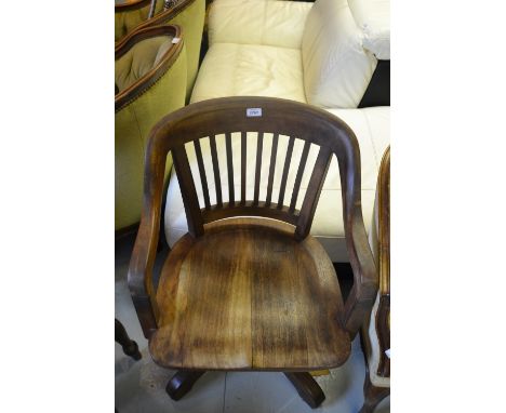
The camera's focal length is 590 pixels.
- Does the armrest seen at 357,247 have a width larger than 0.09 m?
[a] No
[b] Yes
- [a]
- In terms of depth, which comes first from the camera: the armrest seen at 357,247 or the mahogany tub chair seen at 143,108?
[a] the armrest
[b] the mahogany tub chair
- [a]
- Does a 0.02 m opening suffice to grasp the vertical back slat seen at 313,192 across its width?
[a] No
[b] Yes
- [a]
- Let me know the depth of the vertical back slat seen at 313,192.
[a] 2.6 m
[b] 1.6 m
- [b]
